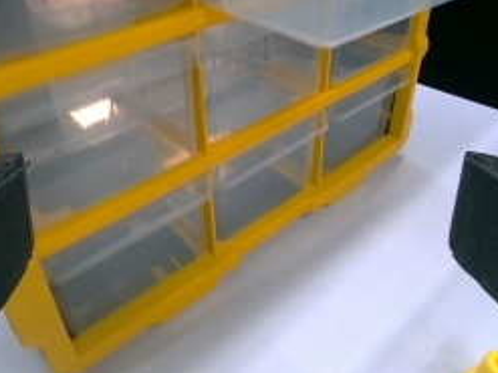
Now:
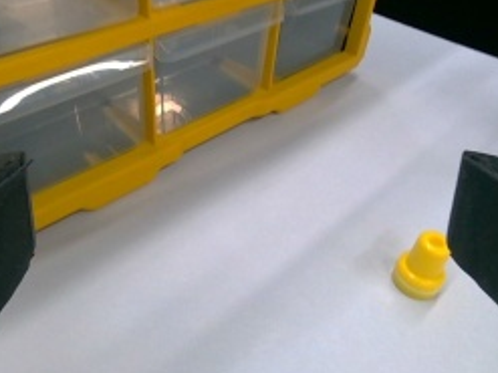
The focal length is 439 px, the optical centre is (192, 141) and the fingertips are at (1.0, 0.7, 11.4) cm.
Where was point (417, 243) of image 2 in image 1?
[483, 364]
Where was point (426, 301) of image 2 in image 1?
out of view
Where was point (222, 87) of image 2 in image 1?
[275, 187]
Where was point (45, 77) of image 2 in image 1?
[119, 219]
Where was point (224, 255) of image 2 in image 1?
[291, 369]
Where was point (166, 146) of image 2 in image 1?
[225, 256]
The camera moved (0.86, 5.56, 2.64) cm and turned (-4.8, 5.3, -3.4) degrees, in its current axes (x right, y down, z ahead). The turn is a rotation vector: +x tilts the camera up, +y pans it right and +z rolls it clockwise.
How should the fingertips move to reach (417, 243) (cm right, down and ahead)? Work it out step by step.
In image 1: (483, 364)
Lens distortion: small
Without the rotation = (483, 364) rotated by (4.8, -5.3, 3.4) degrees = (407, 324)
Disparity in y = 324 - 243 = 81 px
Pixels from centre = 324 - 141 = 183 px
Depth = (focal length * move down - pixels from centre * move ahead) / disparity = (439 * 5.56 - 183 * 2.64) / 81 = (2440.84 - 483.12) / 81 = 1957.72 / 81 = 24.2 cm
Right of the camera = (x - centre x) * depth / focal length = (417 - 192) * 24.2 / 439 = 12.4 cm
Down from the camera = (y - centre y) * depth / focal length = (243 - 141) * 24.2 / 439 = 5.6 cm
From the fingertips = (right, down, depth) - fingertips = (12.4, 5.6, 24.2) - (1.0, 0.7, 11.4) = (11.4, 4.9, 12.8) cm
Is that point where the fingertips would close? no
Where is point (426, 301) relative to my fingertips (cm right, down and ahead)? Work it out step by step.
In image 1: out of view, so can't triangulate
Depth by eye ≈ 25.0 cm
Right of the camera ≈ 13.5 cm
Down from the camera ≈ 9.2 cm
From the fingertips = (right, down, depth) - fingertips = (13.5, 9.2, 25.0) - (1.0, 0.7, 11.4) = (12.5, 8.5, 13.6) cm
Is that point where the fingertips would close? no
